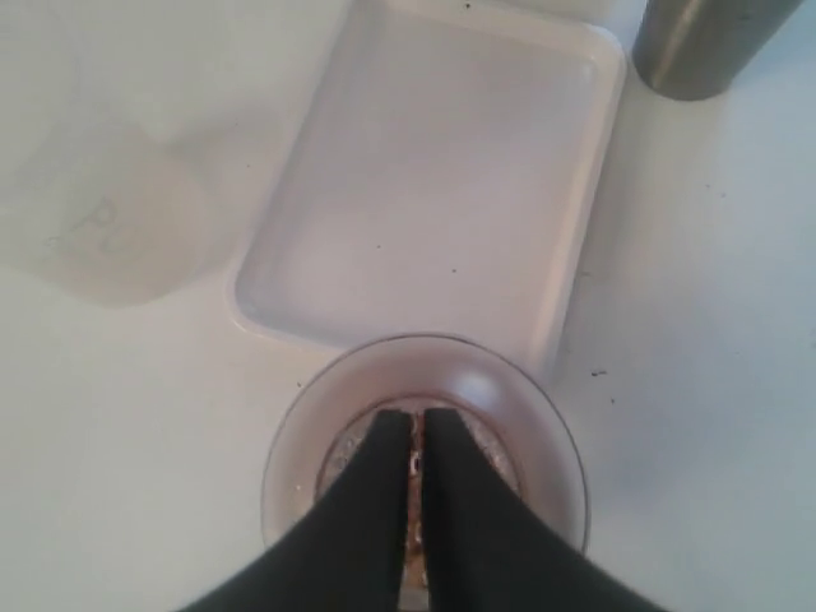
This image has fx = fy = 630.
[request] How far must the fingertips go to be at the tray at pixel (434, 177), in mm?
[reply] Approximately 259 millimetres.
